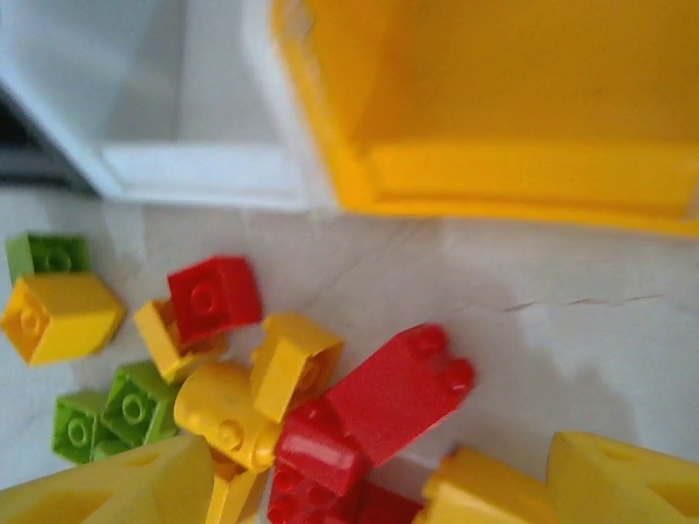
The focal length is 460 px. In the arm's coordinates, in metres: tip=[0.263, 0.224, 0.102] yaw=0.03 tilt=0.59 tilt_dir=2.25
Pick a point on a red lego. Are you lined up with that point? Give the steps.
Red lego: at (411, 382)
Where the gripper would land: (447, 392)
Gap right in the image ≈ -0.012 m
Gap up in the image ≈ 0.002 m
Image right, in the arm's axes = (cos(yaw), sin(yaw)) = (cos(0.03), sin(0.03)) = (1.000, 0.030)
Image up, in the arm's axes = (-sin(yaw), cos(yaw)) = (-0.030, 1.000)
Move = gap right × image right + gap up × image up = -0.012 × (1.000, 0.030) + 0.002 × (-0.030, 1.000) = (-0.012, 0.002) m
Target = tip + move = (0.263, 0.224) + (-0.012, 0.002) = (0.251, 0.226) m
Distance to move = √((-0.012)² + 0.002²) = 0.012 m
Lined up (within 0.02 m)? 0.012 < 0.02, so yes
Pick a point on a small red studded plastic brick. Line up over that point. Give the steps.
Small red studded plastic brick: at (314, 447)
Where the gripper would land: (447, 392)
Gap right in the image ≈ -0.050 m
Gap up in the image ≈ -0.025 m
Image right, in the arm's axes = (cos(yaw), sin(yaw)) = (cos(0.03), sin(0.03)) = (1.000, 0.030)
Image up, in the arm's axes = (-sin(yaw), cos(yaw)) = (-0.030, 1.000)
Move = gap right × image right + gap up × image up = -0.050 × (1.000, 0.030) + (-0.025) × (-0.030, 1.000) = (-0.049, -0.027) m
Target = tip + move = (0.263, 0.224) + (-0.049, -0.027) = (0.214, 0.197) m
Distance to move = √((-0.049)² + (-0.027)²) = 0.056 m
Lined up already (within 0.02 m)? 0.056 ≥ 0.02, so no
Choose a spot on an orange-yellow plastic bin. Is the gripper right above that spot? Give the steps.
Orange-yellow plastic bin: at (602, 112)
Where the gripper would land: (447, 392)
Gap right in the image ≈ 0.048 m
Gap up in the image ≈ 0.092 m
Image right, in the arm's axes = (cos(yaw), sin(yaw)) = (cos(0.03), sin(0.03)) = (1.000, 0.030)
Image up, in the arm's axes = (-sin(yaw), cos(yaw)) = (-0.030, 1.000)
Move = gap right × image right + gap up × image up = 0.048 × (1.000, 0.030) + 0.092 × (-0.030, 1.000) = (0.045, 0.093) m
Target = tip + move = (0.263, 0.224) + (0.045, 0.093) = (0.308, 0.317) m
Distance to move = √(0.045² + 0.093²) = 0.103 m
Lined up (within 0.02 m)? 0.103 ≥ 0.02, so no
